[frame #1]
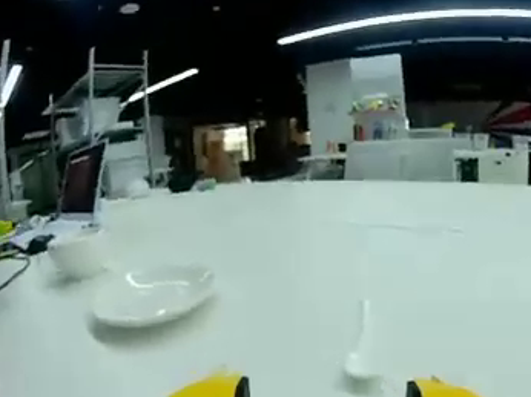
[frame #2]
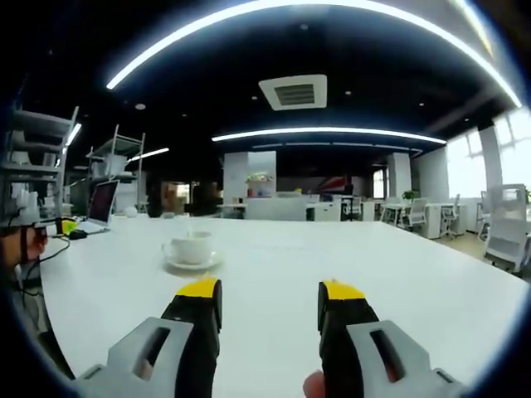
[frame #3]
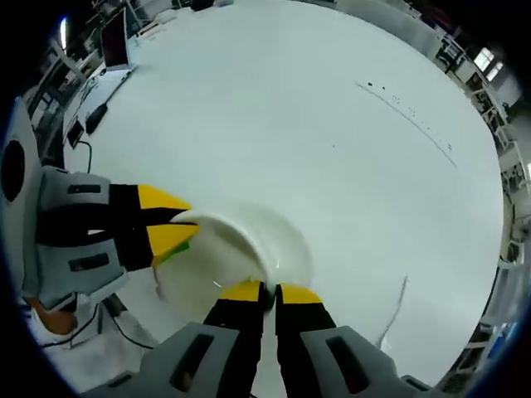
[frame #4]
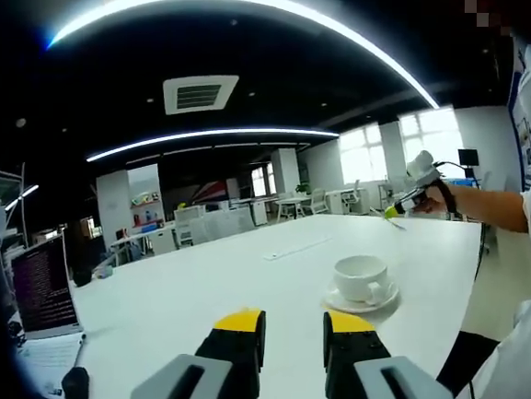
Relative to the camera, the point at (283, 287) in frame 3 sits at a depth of 10.0 cm.
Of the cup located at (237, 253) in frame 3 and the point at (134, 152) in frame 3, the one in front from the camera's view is the cup located at (237, 253) in frame 3.
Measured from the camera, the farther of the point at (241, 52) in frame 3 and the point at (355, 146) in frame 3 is the point at (241, 52) in frame 3.
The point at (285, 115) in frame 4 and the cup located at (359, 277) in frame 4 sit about 413.9 cm from each other.
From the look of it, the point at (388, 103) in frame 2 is 224.9 cm from the camera.
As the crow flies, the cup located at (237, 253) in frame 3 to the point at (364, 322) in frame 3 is 19.6 cm.
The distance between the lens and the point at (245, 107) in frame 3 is 23.7 cm.
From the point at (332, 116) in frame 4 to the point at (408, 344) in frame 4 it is 476.0 cm.
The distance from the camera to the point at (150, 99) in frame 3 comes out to 26.3 cm.
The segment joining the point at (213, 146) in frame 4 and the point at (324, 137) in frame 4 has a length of 330.8 cm.
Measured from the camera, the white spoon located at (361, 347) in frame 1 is 21.9 cm away.
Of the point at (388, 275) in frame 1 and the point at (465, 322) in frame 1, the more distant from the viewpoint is the point at (388, 275) in frame 1.
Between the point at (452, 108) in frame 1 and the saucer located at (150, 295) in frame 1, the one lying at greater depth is the point at (452, 108) in frame 1.
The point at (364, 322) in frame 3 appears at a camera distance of 16.4 cm.
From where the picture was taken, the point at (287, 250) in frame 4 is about 69.0 cm away.
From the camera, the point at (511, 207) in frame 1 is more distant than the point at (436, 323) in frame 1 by 32.5 cm.
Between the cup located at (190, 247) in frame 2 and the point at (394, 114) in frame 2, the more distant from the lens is the point at (394, 114) in frame 2.
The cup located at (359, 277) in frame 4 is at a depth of 26.0 cm.
